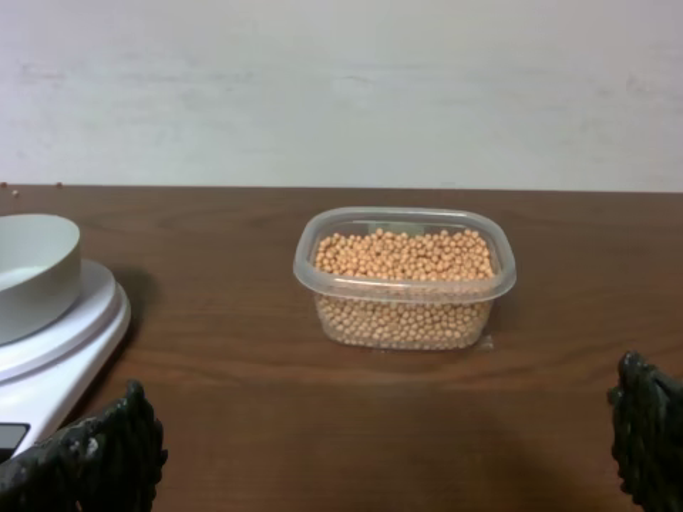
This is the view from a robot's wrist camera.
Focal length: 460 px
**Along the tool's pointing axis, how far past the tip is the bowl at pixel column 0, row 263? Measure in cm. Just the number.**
24.9

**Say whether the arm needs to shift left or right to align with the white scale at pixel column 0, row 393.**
left

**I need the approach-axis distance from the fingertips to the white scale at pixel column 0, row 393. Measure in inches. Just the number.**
5.9

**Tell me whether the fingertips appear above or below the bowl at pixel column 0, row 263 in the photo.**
below

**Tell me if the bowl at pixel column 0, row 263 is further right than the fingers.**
no

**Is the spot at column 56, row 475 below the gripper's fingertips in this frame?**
yes

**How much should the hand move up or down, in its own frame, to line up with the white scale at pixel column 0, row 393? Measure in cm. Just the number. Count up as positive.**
-12.7

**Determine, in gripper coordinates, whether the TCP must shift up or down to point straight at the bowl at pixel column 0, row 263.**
down

